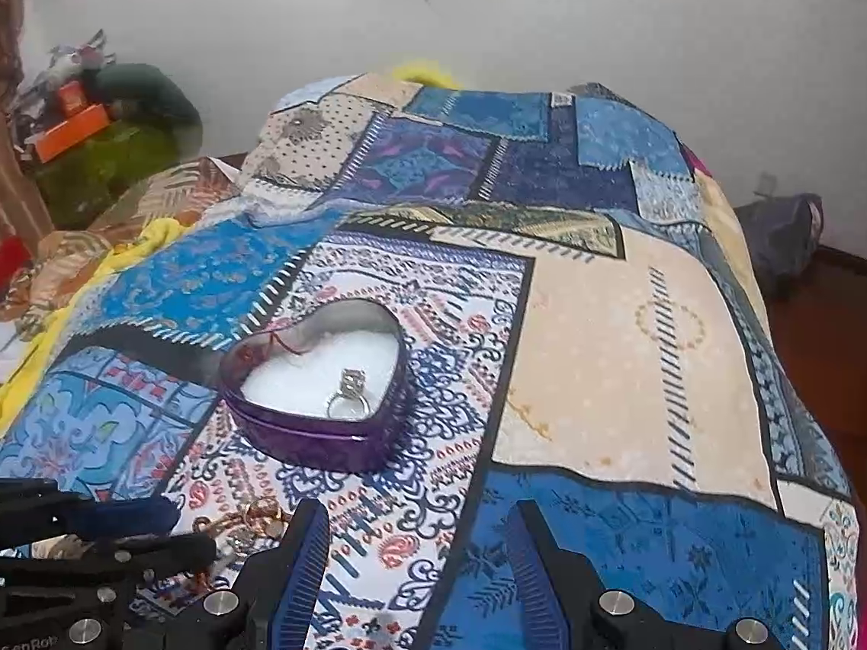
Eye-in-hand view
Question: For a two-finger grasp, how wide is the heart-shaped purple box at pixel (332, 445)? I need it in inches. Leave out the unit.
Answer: 3.6

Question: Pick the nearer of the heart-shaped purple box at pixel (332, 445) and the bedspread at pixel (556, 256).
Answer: heart-shaped purple box

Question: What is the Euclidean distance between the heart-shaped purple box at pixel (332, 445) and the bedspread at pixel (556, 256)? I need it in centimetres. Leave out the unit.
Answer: 24.7

